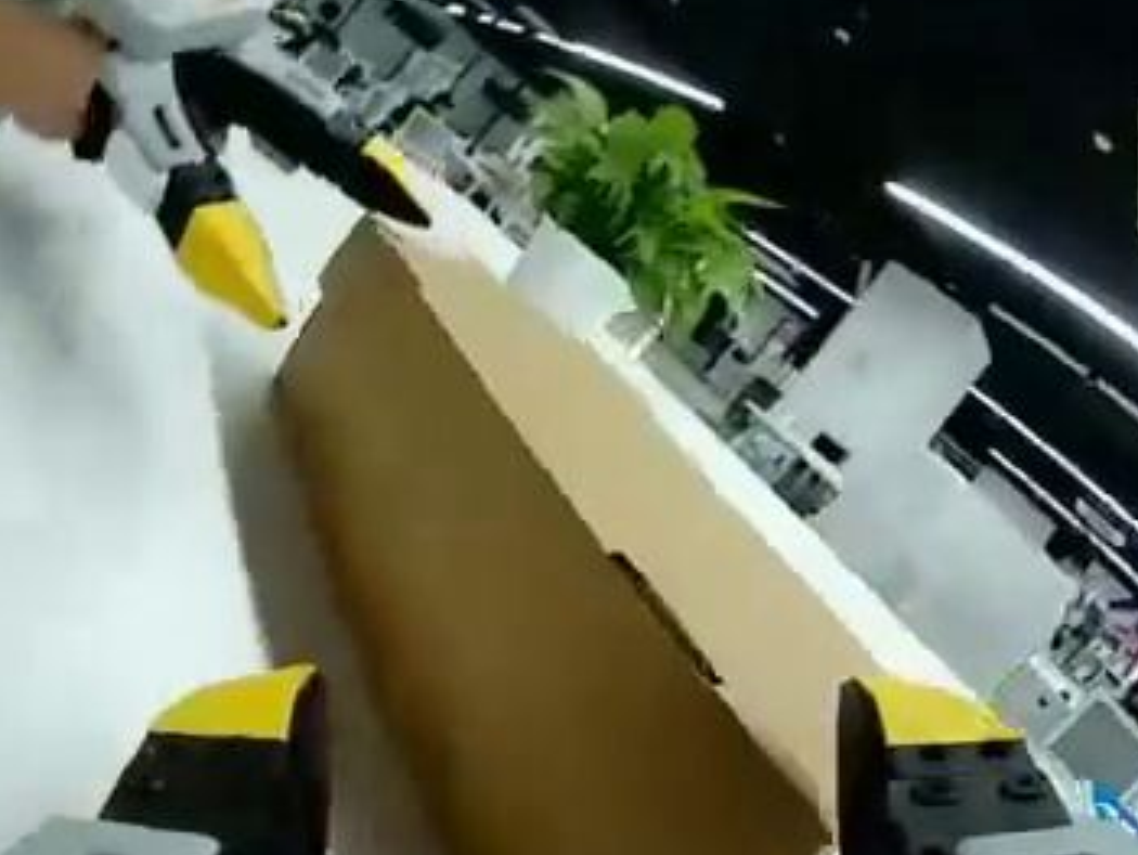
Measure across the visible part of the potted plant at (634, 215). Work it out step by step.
Actual size: about 25.7 cm
Opposite edges: (538, 200), (740, 232)
Size in pixels = sqrt((740 - 538)^2 + (232 - 200)^2) = 205 px
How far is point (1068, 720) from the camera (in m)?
1.693
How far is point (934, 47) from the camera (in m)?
2.502
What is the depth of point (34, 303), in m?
0.211
